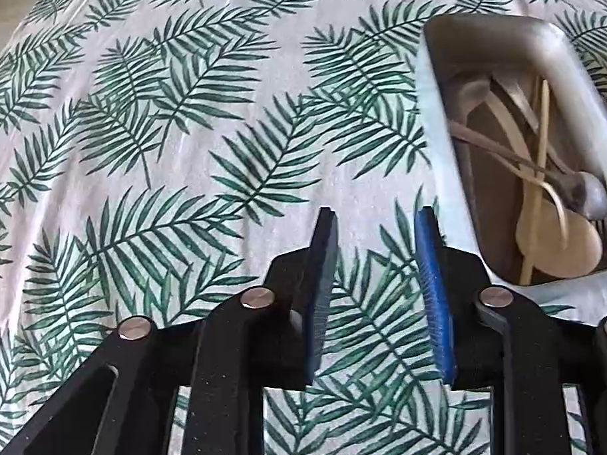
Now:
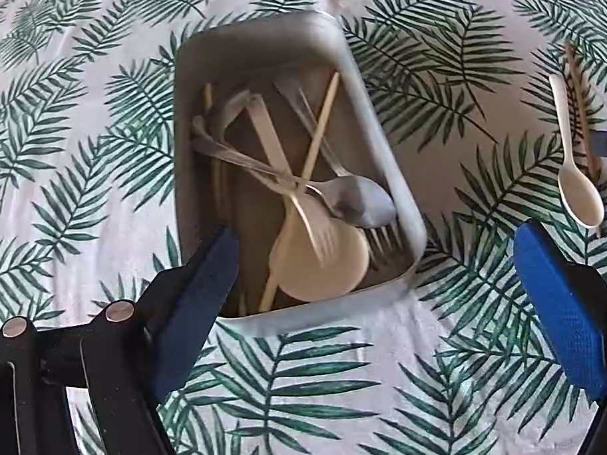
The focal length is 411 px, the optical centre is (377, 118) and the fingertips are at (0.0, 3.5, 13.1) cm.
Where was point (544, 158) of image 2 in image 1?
out of view
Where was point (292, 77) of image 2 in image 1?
[509, 76]
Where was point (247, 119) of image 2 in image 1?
[485, 107]
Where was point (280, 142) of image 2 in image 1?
[520, 134]
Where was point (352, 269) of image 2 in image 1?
[589, 253]
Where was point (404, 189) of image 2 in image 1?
out of view
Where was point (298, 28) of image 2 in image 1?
[521, 33]
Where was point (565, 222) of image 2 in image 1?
out of view
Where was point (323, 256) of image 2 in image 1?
[564, 240]
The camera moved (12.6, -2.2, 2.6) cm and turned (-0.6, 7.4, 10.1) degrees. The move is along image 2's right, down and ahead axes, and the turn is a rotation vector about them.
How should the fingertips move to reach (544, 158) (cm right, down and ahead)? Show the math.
In image 1: out of view, so can't triangulate
Depth by eye ≈ 29.0 cm
Right of the camera ≈ 12.6 cm
Down from the camera ≈ 3.0 cm
From the fingertips = (right, down, depth) - fingertips = (12.6, 3.0, 29.0) - (0.0, 3.5, 13.1) = (12.6, -0.5, 15.9) cm
Would the fingertips close on that exact spot? no
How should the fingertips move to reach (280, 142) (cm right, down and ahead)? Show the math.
In image 1: (520, 134)
Lens distortion: small
Without the rotation = (520, 134) rotated by (0.6, -7.4, -10.1) degrees = (463, 109)
Parallax in x = 463 - 280 = 183 px
Pixels from centre = 463 - 377 = 86 px
Depth = (focal length * move right - pixels from centre * move ahead) / parallax = (411 * 12.6 - 86 * 2.6) / 183 = (5178.6 - 223.6) / 183 = 4955 / 183 = 27.1 cm
Right of the camera = (x - centre x) * depth / focal length = (280 - 377) * 27.1 / 411 = -6.4 cm
Down from the camera = (y - centre y) * depth / focal length = (142 - 118) * 27.1 / 411 = 1.6 cm
From the fingertips = (right, down, depth) - fingertips = (-6.4, 1.6, 27.1) - (0.0, 3.5, 13.1) = (-6.4, -1.9, 14.0) cm
Would the fingertips close on that exact spot? no
